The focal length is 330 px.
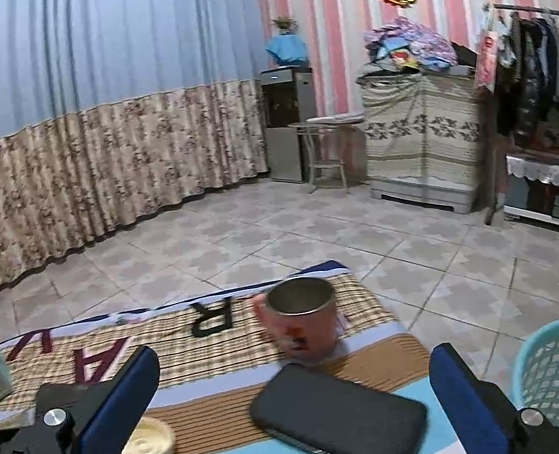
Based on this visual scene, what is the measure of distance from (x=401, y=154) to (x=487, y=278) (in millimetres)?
1055

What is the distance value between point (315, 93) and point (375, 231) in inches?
63.20

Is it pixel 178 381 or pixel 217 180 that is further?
pixel 217 180

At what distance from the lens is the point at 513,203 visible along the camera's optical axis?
1.681 metres

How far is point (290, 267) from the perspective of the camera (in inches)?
59.79

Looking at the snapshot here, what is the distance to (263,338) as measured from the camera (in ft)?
1.267

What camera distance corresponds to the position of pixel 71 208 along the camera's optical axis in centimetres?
198.4

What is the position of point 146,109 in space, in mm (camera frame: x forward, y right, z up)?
(2296, -1021, 918)

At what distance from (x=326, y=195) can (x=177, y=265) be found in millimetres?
1267

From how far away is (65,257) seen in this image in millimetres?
2030

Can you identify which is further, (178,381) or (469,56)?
(469,56)

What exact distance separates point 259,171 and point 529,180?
2312 mm

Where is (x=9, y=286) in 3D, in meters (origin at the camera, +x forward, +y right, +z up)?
(1.710, -1.887, -0.356)

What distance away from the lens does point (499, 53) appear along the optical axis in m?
1.340

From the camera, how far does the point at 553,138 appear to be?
5.209 feet

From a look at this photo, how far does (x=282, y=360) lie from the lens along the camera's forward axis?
0.347 m

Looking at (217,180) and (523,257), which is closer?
(523,257)
